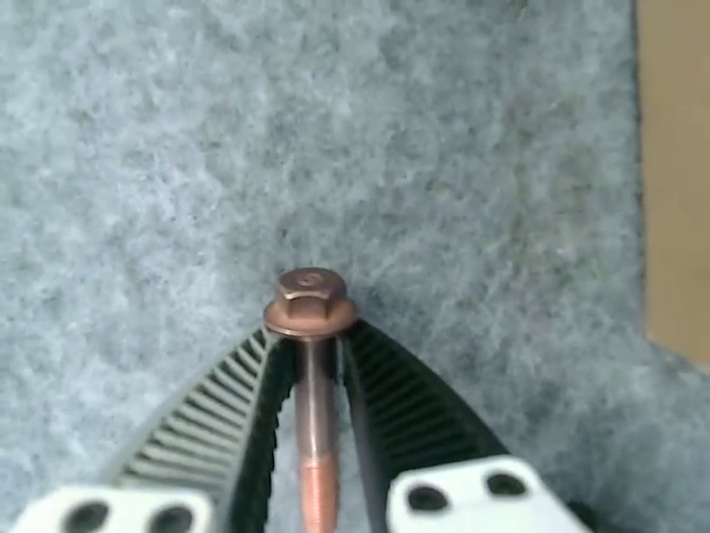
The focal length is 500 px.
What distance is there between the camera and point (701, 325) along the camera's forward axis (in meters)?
0.105

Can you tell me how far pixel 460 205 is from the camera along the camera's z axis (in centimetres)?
12.8

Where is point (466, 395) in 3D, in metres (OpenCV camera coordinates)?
(0.030, 0.034, 0.134)

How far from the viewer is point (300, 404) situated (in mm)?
120

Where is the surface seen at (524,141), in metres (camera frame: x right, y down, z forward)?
(0.043, -0.032, 0.126)

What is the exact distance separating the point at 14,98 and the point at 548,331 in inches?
5.87

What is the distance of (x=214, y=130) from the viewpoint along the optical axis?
0.126 m

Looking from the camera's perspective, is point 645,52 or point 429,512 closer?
point 429,512

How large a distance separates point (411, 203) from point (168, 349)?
7.5 cm

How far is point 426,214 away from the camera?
0.420 feet

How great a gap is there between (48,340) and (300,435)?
2.85 inches

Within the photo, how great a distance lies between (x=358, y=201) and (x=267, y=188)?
0.077ft

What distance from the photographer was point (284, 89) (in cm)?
12.4

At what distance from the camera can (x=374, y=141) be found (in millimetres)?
126

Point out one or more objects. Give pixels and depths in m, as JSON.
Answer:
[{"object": "copper bolt", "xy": [310, 376], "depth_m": 0.116}]

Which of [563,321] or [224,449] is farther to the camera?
[563,321]

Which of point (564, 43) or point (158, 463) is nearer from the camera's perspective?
point (158, 463)

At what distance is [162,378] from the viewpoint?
13.4cm
